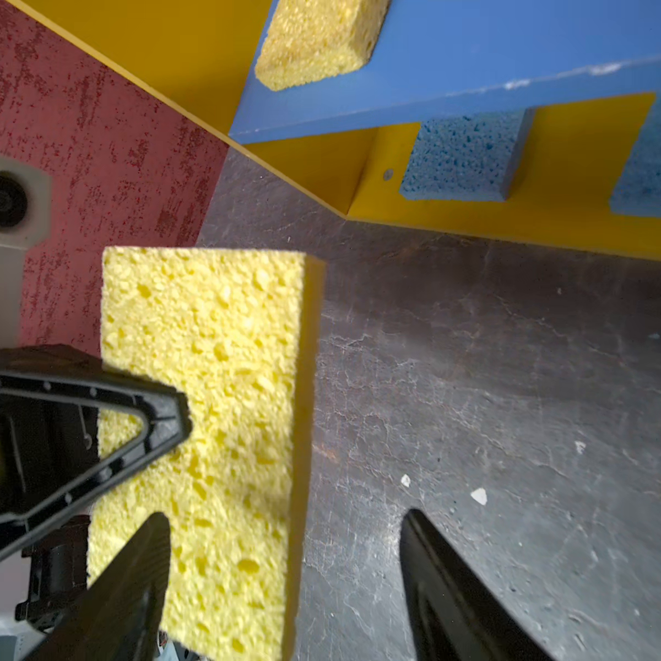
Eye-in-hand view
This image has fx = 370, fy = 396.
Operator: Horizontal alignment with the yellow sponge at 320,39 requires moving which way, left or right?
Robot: right
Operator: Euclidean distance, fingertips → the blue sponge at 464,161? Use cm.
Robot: 24.8 centimetres
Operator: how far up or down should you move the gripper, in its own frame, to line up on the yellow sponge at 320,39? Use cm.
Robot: 11.8 centimetres up
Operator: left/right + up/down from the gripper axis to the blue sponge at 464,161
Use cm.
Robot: 12.7 centimetres right, 6.5 centimetres up
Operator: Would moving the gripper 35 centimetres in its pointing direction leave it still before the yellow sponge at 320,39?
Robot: no
